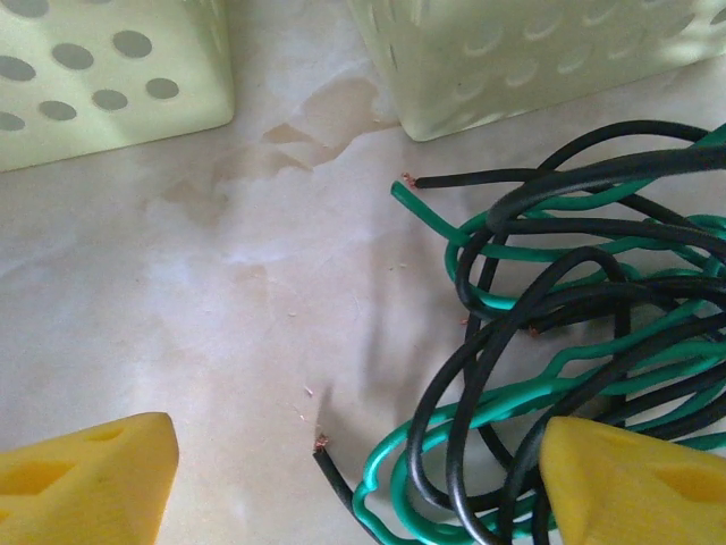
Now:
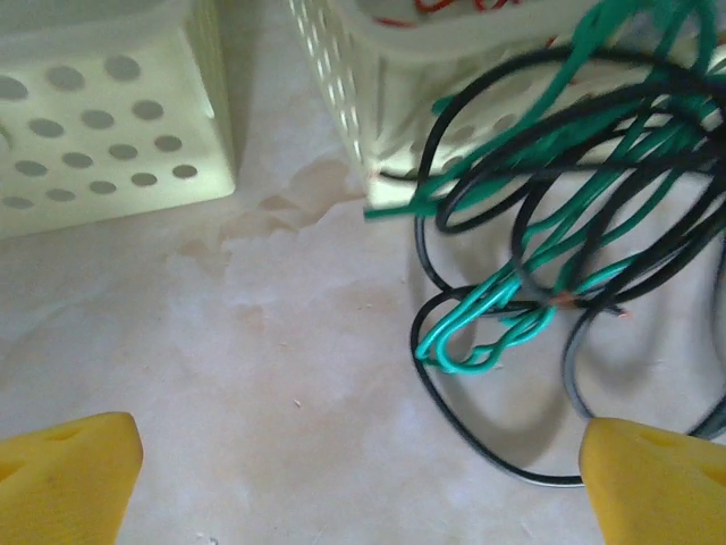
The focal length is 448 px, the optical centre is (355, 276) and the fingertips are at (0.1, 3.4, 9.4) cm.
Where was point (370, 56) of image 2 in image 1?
out of view
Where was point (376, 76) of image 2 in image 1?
out of view
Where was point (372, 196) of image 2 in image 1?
[409, 126]
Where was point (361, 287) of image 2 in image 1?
[393, 242]
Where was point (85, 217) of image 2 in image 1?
[48, 154]
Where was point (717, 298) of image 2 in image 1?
out of view
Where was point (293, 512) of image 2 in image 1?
[302, 535]
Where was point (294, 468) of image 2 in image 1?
[301, 475]
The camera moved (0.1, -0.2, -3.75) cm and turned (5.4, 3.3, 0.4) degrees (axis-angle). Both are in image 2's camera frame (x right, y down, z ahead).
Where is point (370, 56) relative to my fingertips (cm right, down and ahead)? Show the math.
Same point in image 1: out of view, so can't triangulate
Depth ≈ 10.9 cm
Right of the camera = (x − centre x) × depth / focal length = (370 − 355) × 10.9 / 448 = 0.4 cm
Down from the camera = (y − centre y) × depth / focal length = (56 − 276) × 10.9 / 448 = -5.4 cm
Offset = (right, down, depth) − fingertips = (0.4, -5.4, 10.9) − (0.1, 3.4, 9.4) = (0.3, -8.8, 1.5) cm
Would closing now pinch that exact spot? no
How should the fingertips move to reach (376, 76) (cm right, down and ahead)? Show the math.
Same point in image 1: out of view, so can't triangulate
Depth ≈ 11.2 cm
Right of the camera = (x − centre x) × depth / focal length = (376 − 355) × 11.2 / 448 = 0.5 cm
Down from the camera = (y − centre y) × depth / focal length = (76 − 276) × 11.2 / 448 = -5.0 cm
Offset = (right, down, depth) − fingertips = (0.5, -5.0, 11.2) − (0.1, 3.4, 9.4) = (0.4, -8.4, 1.8) cm
Would closing now pinch that exact spot? no
